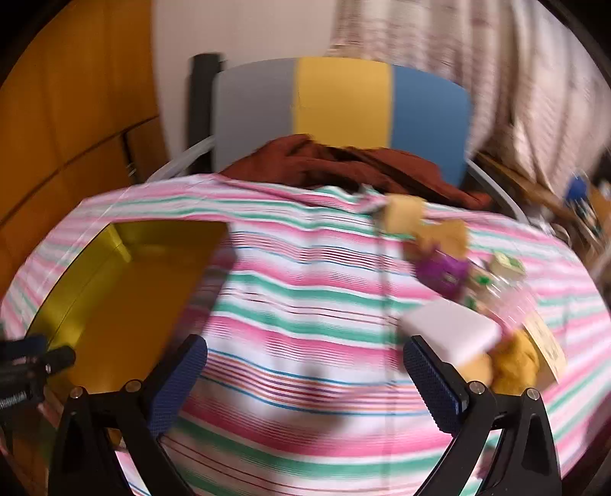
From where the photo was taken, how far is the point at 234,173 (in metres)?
0.538

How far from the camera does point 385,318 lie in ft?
0.786

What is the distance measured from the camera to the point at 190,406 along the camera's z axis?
0.168 metres

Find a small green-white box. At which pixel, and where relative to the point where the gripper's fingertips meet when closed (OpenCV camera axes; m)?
(505,263), offset (0.323, -0.044, 0.147)

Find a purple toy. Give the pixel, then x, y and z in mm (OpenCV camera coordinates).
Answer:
[443, 271], at (172, 5, 255)

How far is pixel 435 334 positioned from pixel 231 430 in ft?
0.626

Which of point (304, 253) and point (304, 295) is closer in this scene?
point (304, 295)

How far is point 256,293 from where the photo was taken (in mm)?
261

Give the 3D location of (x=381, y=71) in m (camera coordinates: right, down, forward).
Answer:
(0.307, -0.779, 0.654)

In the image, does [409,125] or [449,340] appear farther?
[409,125]

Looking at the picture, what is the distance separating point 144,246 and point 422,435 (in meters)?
0.456

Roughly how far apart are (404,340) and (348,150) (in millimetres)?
499

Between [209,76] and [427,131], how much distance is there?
3.341 feet

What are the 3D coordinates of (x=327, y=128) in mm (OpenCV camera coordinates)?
(94, -549, 813)

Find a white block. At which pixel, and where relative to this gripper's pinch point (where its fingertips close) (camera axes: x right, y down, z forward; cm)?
[450,332], offset (12.1, 1.7, 3.5)

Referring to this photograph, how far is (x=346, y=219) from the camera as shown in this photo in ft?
1.211

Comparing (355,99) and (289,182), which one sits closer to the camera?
(289,182)

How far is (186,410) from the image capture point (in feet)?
0.539

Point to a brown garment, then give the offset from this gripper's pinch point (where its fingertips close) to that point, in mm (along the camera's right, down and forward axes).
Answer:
(336, 164), offset (76, -281, 387)

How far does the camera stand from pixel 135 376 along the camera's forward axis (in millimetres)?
184

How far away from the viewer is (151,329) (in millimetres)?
228
